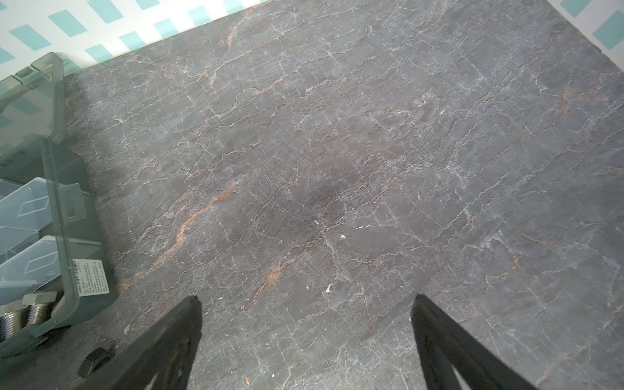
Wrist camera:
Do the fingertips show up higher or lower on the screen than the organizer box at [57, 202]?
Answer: lower
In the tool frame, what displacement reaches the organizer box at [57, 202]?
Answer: 9.5 inches to the left, 0.9 inches down, 4.9 inches forward
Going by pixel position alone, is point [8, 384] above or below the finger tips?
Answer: below
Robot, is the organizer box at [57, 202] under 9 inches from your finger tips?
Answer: no
